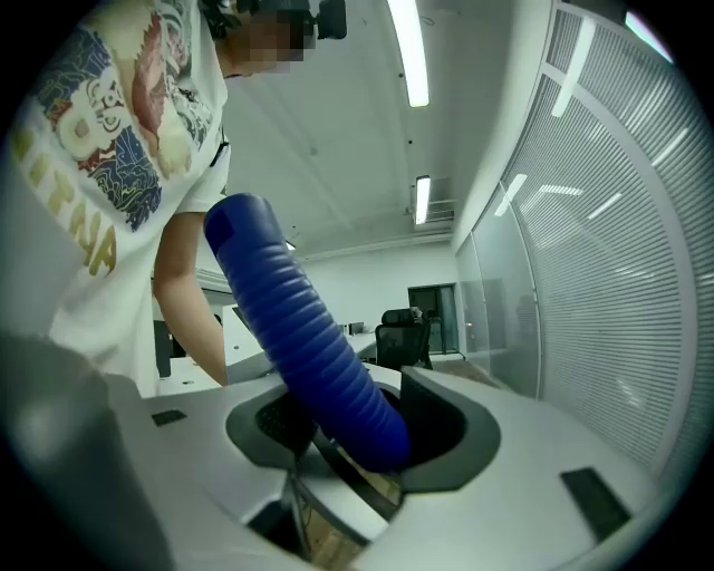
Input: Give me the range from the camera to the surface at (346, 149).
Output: roughly 230 centimetres
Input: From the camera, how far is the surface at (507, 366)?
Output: roughly 160 centimetres
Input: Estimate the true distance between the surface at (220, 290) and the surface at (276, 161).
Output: roughly 331 centimetres
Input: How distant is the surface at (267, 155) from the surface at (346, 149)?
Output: roughly 133 centimetres
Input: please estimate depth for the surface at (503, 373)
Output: roughly 166 centimetres
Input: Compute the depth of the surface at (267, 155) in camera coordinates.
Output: roughly 217 centimetres
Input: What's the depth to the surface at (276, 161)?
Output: roughly 230 centimetres
